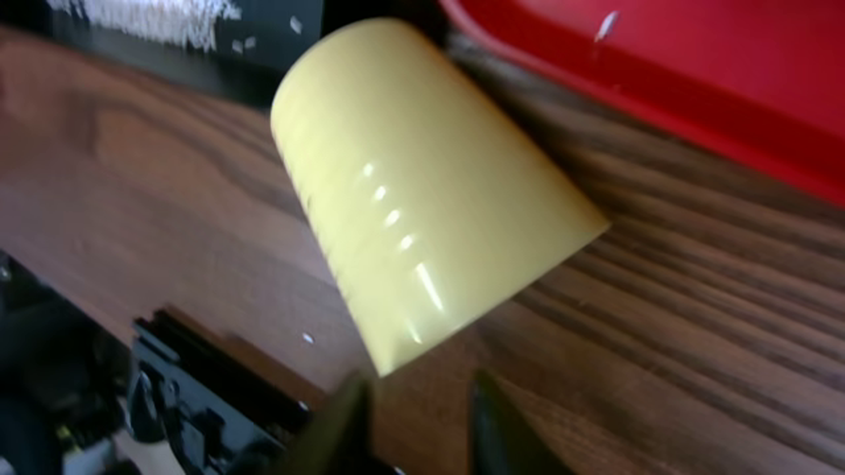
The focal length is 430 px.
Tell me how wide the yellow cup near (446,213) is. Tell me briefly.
Probably around 0.060 meters.
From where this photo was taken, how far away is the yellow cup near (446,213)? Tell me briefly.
That's 0.097 meters.
